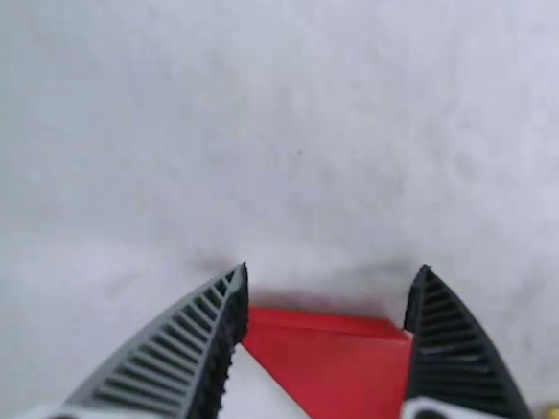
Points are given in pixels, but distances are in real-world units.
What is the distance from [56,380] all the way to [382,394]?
0.098 m

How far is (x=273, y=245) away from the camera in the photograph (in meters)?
0.120

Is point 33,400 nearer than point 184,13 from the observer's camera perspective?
No

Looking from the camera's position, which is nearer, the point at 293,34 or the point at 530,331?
the point at 293,34

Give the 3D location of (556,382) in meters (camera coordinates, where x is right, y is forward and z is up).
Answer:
(0.085, 0.135, -0.053)

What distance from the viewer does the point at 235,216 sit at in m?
0.118

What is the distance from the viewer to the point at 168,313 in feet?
0.319

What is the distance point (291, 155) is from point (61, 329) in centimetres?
8.5

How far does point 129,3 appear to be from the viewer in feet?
0.332

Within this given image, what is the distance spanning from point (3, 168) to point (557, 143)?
144 mm

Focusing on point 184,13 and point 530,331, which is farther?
point 530,331

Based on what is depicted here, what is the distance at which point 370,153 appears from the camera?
11.3 cm

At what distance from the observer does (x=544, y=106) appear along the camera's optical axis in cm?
11.0

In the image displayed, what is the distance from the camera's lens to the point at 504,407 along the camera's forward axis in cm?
7.9

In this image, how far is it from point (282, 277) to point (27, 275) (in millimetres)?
72

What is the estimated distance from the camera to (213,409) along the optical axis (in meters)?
0.090

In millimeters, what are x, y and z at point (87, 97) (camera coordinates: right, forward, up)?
(-48, 107, 28)

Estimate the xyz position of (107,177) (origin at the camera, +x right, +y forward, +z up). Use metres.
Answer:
(-0.045, 0.114, 0.008)

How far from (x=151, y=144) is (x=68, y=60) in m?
0.027

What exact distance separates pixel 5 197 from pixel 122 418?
0.073 metres

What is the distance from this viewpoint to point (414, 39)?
0.343 ft
